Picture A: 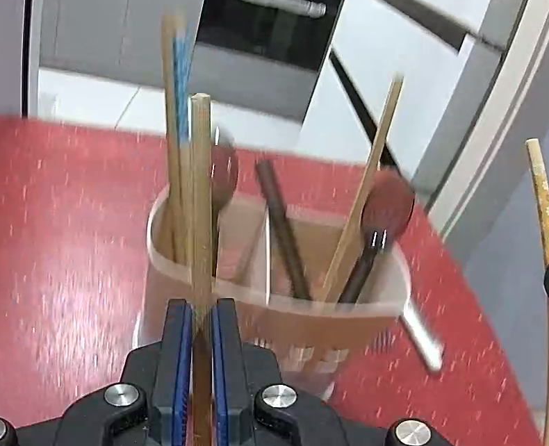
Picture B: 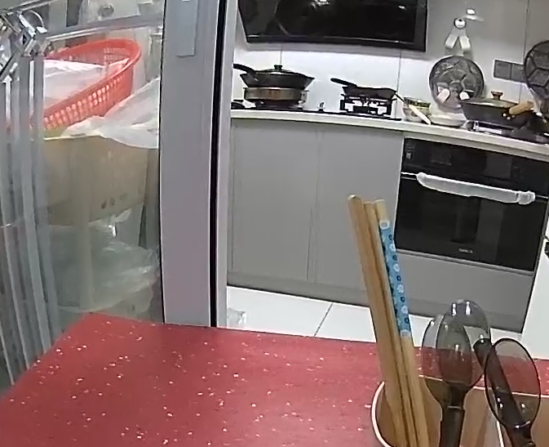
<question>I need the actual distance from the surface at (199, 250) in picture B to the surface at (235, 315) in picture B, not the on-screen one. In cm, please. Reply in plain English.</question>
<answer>Estimated: 138.8 centimeters.</answer>
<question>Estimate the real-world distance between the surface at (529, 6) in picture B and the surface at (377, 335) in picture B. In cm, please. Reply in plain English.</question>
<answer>Close to 237.6 centimeters.</answer>
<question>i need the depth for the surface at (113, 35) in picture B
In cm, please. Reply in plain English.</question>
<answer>About 63.0 centimeters from the camera.</answer>
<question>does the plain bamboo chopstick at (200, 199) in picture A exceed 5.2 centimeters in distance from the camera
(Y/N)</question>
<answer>Y</answer>
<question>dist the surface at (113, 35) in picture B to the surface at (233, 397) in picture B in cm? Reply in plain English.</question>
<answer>Looks like 49.2 centimeters.</answer>
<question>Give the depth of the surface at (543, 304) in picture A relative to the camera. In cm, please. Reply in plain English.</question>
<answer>Roughly 53.0 centimeters from the viewpoint.</answer>
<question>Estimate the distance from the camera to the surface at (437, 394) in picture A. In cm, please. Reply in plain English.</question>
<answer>34.2 centimeters from the camera.</answer>
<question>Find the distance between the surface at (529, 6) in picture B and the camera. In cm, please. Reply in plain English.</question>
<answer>It's 203.1 centimeters away.</answer>
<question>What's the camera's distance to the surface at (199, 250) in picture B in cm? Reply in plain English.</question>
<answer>Close to 62.0 centimeters.</answer>
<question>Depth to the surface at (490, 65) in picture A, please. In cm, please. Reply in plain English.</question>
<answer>Around 49.3 centimeters.</answer>
